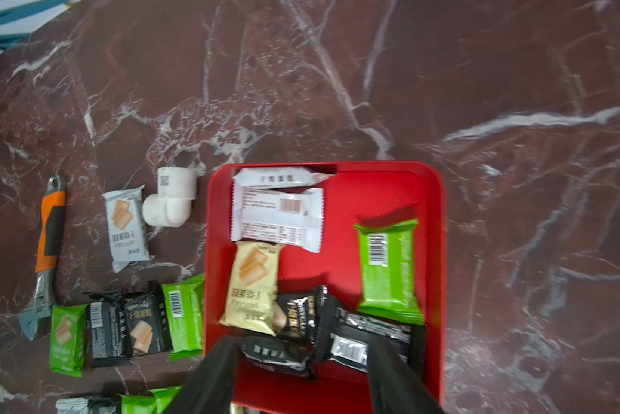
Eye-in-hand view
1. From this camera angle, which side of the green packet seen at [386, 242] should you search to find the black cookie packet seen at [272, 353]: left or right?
Left
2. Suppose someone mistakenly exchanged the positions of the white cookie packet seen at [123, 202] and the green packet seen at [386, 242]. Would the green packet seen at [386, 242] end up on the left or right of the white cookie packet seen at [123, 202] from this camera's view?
Left
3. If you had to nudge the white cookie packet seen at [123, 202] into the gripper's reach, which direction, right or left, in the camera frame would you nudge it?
Right
